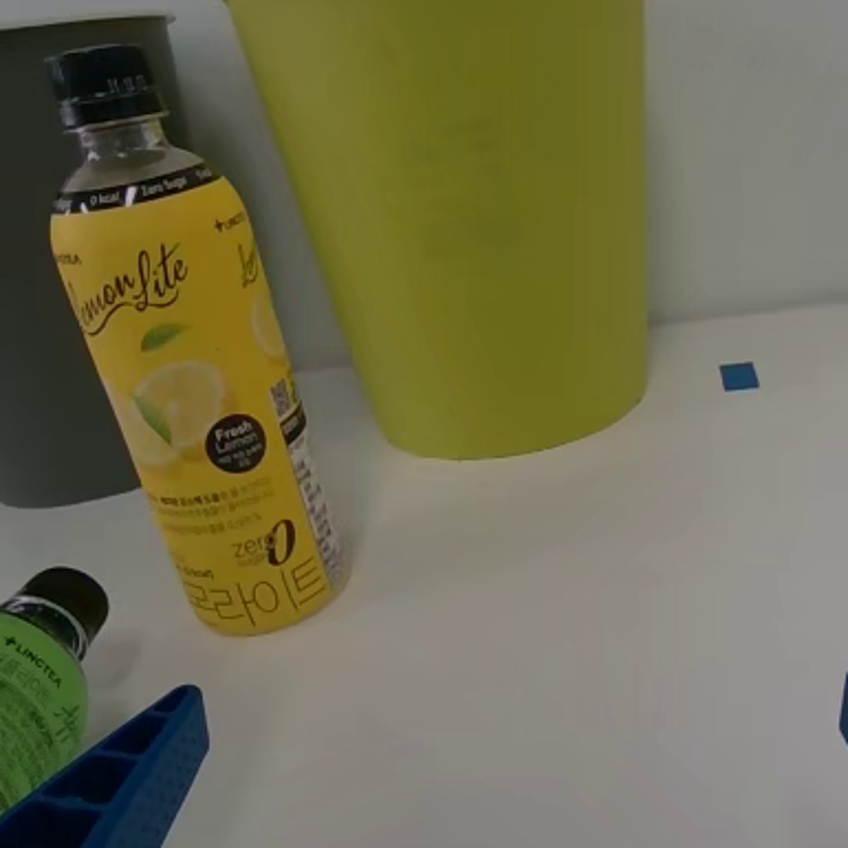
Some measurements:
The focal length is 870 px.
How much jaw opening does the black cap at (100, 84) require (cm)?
2.9 cm.
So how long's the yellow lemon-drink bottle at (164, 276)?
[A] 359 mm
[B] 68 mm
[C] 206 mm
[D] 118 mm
C
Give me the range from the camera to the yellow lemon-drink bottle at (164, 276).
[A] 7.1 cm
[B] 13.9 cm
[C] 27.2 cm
C
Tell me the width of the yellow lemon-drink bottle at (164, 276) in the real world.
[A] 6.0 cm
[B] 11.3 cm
A
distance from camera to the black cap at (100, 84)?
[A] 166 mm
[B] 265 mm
B
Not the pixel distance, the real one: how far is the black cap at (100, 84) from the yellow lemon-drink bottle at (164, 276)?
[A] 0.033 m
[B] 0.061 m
B
